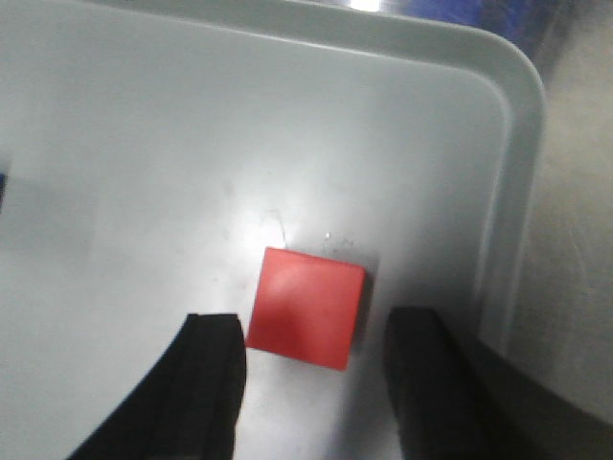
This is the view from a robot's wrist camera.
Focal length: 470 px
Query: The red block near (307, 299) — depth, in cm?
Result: 16.2 cm
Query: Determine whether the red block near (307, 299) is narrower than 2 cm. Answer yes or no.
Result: No
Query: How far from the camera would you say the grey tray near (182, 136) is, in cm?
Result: 21.3 cm
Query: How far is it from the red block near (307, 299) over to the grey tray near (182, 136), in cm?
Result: 9.9 cm
